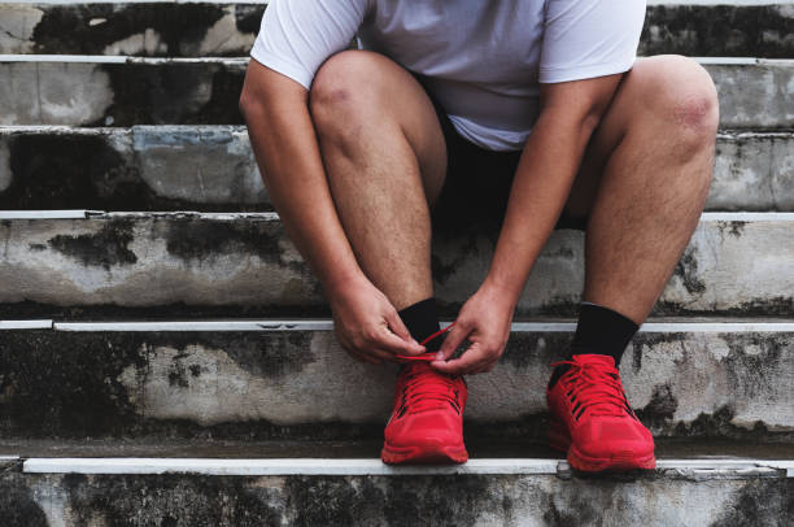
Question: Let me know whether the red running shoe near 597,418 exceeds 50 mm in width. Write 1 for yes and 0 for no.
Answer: 1

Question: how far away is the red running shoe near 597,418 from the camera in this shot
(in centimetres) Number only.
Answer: 133.8

